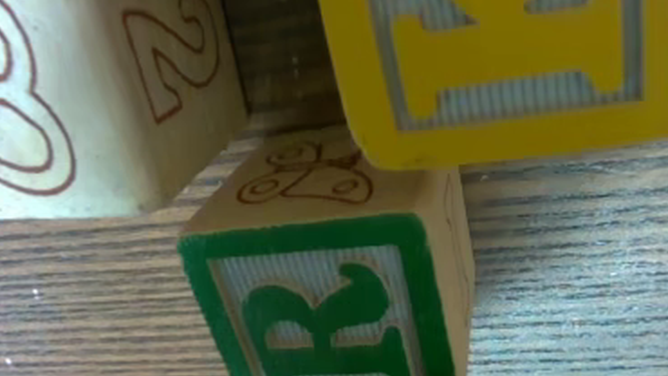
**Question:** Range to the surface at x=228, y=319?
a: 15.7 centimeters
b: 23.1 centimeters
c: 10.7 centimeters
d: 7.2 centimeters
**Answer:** d: 7.2 centimeters

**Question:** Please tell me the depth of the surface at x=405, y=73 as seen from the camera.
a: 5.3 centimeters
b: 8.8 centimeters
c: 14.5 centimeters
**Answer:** a: 5.3 centimeters

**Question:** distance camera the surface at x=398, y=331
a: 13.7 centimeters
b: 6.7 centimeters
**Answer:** b: 6.7 centimeters

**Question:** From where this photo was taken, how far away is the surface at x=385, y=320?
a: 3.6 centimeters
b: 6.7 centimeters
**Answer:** b: 6.7 centimeters

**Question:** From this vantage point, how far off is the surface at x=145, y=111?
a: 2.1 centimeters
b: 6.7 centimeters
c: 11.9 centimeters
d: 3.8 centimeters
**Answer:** b: 6.7 centimeters

